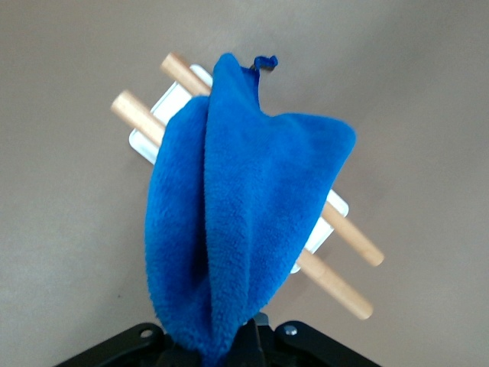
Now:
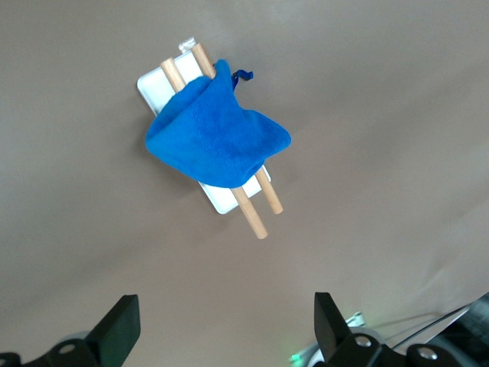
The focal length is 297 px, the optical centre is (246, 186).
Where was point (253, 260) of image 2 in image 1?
[356, 319]
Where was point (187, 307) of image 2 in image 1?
out of view
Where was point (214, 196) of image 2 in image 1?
hidden
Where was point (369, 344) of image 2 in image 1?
on the gripper
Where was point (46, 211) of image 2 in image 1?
[76, 330]
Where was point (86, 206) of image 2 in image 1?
[119, 311]
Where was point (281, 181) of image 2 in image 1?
[364, 202]
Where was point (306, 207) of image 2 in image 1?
[411, 227]
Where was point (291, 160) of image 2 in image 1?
[369, 170]
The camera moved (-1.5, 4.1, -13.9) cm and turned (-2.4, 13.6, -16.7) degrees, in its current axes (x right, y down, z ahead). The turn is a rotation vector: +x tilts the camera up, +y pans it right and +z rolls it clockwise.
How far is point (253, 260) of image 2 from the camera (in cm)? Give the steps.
Same point in image 1: (356, 319)
Lens distortion: small
Corrected for the turn = (356, 319) rotated by (2.4, -13.6, 16.7) degrees = (243, 314)
Parallax in y = 314 − 260 = 54 px
Pixels from centre = 314 − 186 = 128 px
Depth = (focal length × move down − pixels from centre × move ahead) ÷ parallax = (297 × 4.1 − 128 × (-13.9)) ÷ 54 = (1217.7 − (-1779.2)) ÷ 54 = 2996.9 ÷ 54 = 55.5 cm
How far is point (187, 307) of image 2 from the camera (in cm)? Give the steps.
Same point in image 1: out of view, so can't triangulate
Estimated depth ≈ 52.7 cm
